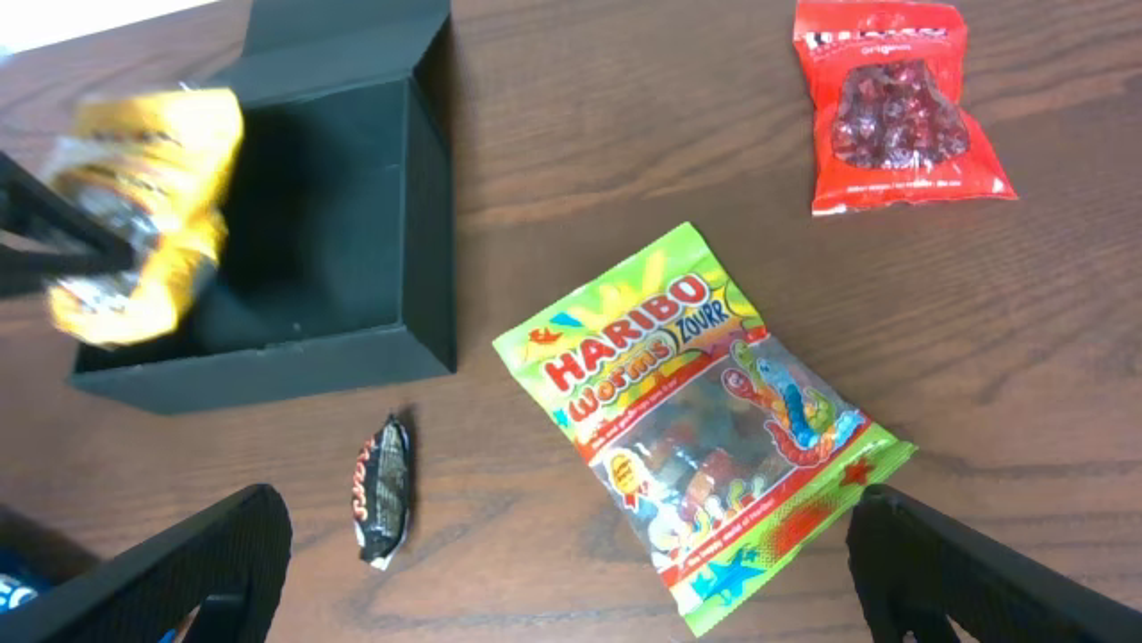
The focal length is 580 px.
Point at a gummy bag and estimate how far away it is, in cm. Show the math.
Location: (732, 454)
Edges: (612, 268), (804, 541)
Span in pixels = √((804 − 612)² + (541 − 268)²) = 334 px
True span ≈ 18.1 cm
Depth = focal length × true span ÷ span in pixels = 580 × 18.1 ÷ 334 = 31.4 cm
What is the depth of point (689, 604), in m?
0.282
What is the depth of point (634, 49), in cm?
46.0
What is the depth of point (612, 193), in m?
0.405
